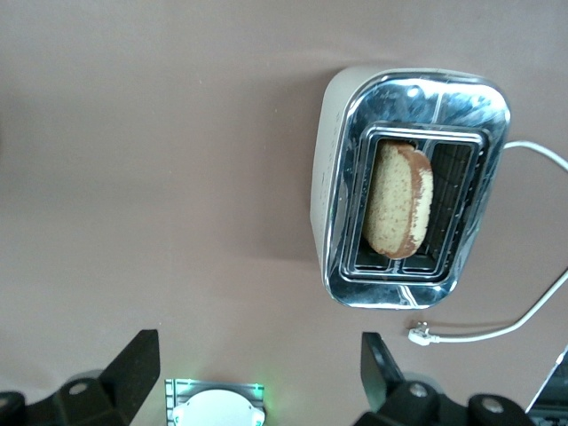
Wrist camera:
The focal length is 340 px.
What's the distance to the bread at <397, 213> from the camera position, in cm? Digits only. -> 30.7
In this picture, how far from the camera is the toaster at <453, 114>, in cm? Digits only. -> 29.4
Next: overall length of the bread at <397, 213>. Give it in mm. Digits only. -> 106
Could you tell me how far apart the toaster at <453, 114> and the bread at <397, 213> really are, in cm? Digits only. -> 9.7
